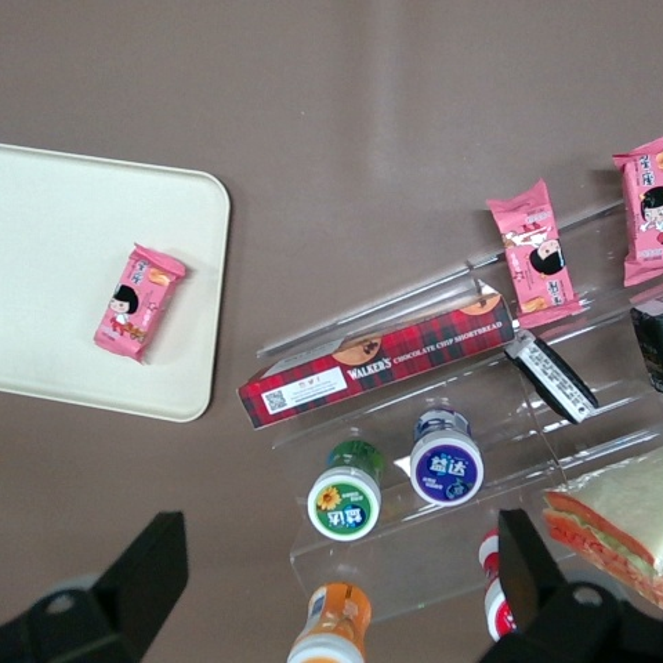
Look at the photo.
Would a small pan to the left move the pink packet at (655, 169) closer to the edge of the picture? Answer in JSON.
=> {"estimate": "yes"}
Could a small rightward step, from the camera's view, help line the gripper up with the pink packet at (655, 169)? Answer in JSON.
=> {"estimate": "yes"}
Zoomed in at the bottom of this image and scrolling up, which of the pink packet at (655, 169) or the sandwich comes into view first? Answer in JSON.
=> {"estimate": "the sandwich"}
